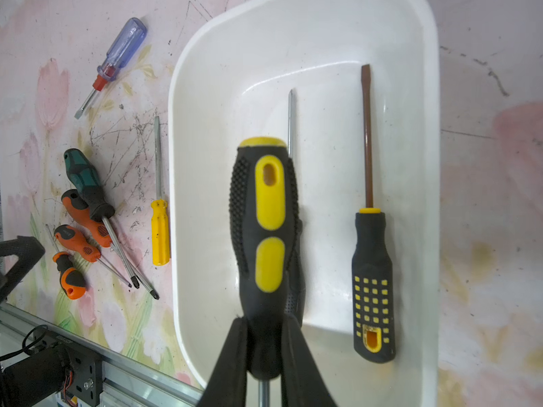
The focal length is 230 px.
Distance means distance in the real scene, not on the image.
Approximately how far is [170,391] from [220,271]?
0.183m

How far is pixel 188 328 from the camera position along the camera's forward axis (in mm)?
178

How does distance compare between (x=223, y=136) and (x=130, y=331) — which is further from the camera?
(x=130, y=331)

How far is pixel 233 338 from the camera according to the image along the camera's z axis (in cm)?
7.4

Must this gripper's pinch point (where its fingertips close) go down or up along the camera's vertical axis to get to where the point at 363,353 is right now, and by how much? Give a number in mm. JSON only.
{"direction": "down", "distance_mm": 44}

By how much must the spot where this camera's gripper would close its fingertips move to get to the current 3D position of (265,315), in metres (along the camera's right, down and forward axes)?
(0.002, -0.011, -0.012)

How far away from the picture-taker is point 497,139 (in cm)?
14.8

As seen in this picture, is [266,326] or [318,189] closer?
[266,326]

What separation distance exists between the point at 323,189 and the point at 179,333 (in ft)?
0.509

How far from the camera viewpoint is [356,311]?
0.161m

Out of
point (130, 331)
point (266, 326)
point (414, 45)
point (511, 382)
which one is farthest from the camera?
point (130, 331)

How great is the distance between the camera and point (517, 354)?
14.9cm

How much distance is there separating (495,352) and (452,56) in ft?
0.592

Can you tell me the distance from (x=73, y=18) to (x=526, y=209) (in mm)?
560

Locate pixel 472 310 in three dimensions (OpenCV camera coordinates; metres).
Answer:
(0.131, 0.065, 0.157)

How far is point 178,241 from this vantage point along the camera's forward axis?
17.3 cm

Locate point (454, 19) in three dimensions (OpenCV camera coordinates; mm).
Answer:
(119, -112, 152)

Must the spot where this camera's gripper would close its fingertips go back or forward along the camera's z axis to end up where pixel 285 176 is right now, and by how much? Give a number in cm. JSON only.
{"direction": "back", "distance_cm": 1.9}

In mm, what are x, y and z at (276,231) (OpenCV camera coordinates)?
(1, 9, 77)

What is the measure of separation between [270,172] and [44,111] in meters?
0.518

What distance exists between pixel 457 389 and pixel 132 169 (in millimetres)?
370

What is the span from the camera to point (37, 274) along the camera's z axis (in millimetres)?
413

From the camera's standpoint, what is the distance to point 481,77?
0.488 ft

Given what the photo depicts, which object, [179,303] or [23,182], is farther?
[23,182]

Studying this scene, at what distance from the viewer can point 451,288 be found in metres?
0.161

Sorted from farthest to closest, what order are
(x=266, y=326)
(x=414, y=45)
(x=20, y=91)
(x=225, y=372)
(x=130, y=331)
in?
(x=20, y=91) > (x=130, y=331) > (x=414, y=45) > (x=266, y=326) > (x=225, y=372)

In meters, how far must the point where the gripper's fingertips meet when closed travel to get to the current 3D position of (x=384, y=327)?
0.097
